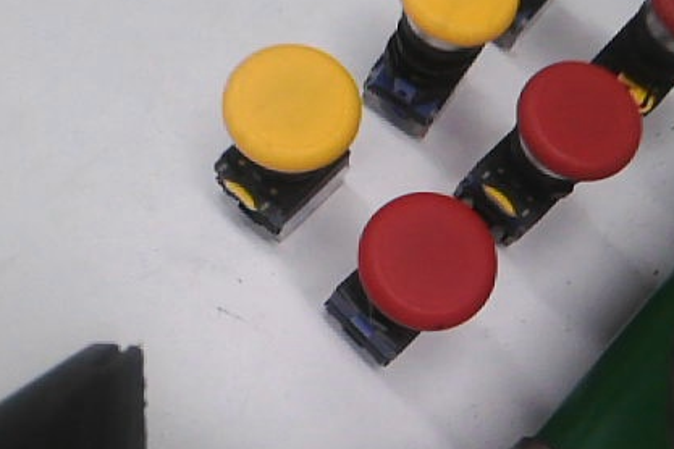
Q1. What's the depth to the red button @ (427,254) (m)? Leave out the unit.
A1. 0.212

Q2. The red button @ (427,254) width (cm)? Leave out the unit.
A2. 3.7

